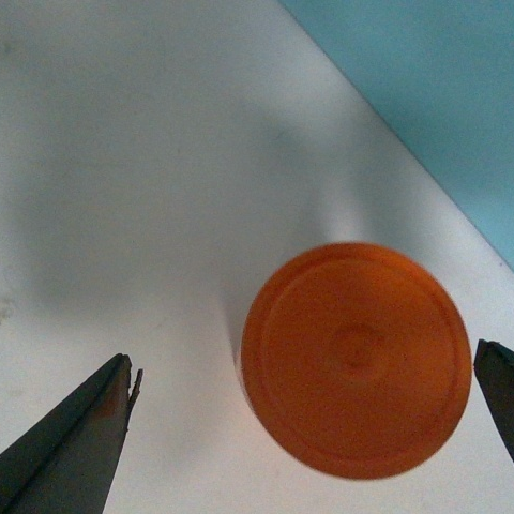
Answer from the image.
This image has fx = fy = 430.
Estimate the distance between the fingertips and the orange cylinder.
I estimate 2.1 centimetres.
